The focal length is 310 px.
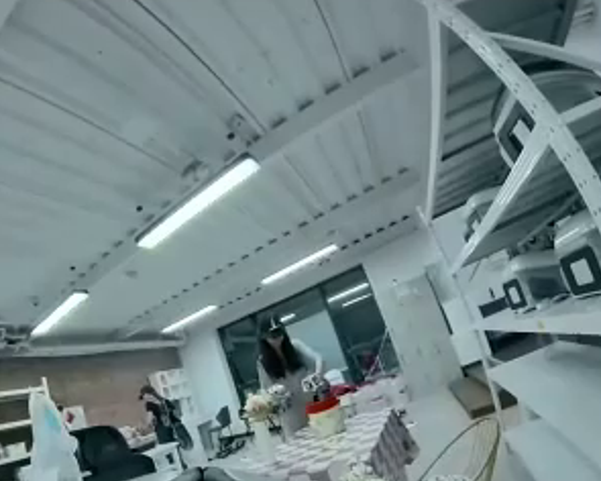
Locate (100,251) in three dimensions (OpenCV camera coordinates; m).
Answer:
(-2.053, 0.029, 2.795)

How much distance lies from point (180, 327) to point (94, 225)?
102.74 inches

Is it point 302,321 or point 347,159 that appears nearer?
point 347,159

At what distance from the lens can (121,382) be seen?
4.177 metres

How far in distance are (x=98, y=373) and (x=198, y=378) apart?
176.2 centimetres

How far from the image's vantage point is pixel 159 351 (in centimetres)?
506.0

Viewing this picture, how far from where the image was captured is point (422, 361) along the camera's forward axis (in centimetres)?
463.1

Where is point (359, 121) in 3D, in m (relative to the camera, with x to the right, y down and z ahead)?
(0.548, -1.067, 2.893)

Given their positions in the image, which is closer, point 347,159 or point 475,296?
point 347,159

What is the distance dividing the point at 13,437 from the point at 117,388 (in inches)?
75.78

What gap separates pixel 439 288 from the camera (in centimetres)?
490.8

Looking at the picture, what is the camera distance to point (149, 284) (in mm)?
3961

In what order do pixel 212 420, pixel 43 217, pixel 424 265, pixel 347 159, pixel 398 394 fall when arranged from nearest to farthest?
1. pixel 43 217
2. pixel 347 159
3. pixel 212 420
4. pixel 398 394
5. pixel 424 265

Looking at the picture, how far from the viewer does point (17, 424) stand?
2.296m

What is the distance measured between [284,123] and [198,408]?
4067 mm

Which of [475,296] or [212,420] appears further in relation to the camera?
[475,296]

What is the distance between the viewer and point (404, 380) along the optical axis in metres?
4.598

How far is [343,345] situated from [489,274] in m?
2.628

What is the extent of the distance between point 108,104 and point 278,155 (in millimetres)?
1295

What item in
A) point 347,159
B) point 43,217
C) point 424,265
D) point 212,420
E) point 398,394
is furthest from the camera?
point 424,265

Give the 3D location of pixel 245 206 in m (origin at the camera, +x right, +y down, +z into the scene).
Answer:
(-0.576, -0.373, 3.358)

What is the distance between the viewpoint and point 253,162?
2174mm

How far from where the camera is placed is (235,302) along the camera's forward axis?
15.411ft
